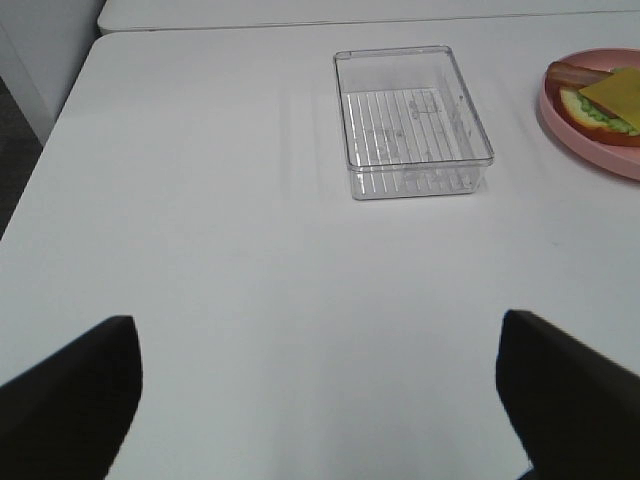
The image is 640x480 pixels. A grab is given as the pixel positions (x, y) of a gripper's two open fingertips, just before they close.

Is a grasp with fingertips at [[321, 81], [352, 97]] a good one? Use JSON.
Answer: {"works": true}

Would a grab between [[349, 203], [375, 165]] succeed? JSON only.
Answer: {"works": true}

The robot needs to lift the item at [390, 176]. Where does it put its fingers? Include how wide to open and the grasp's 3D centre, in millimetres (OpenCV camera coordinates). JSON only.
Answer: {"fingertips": [[436, 121], [489, 122]], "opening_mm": 54, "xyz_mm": [150, -100, 515]}

